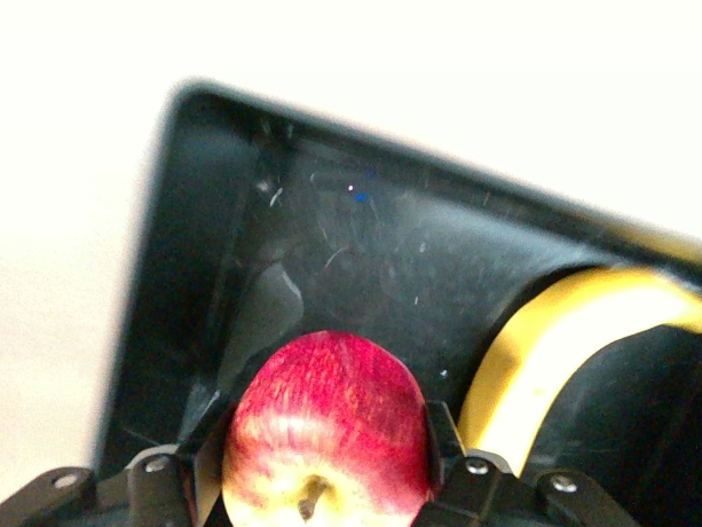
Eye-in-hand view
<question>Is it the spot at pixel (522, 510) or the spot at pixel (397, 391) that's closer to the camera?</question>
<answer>the spot at pixel (522, 510)</answer>
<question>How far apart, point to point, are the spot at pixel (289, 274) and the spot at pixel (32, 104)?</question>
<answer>about 18 cm</answer>
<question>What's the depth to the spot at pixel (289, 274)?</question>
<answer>about 26 cm</answer>
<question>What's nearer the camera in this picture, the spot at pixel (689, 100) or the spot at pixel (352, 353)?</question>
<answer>the spot at pixel (352, 353)</answer>
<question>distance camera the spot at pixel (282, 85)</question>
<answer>about 24 cm</answer>
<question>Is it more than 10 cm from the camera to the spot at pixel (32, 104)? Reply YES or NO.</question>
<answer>YES</answer>
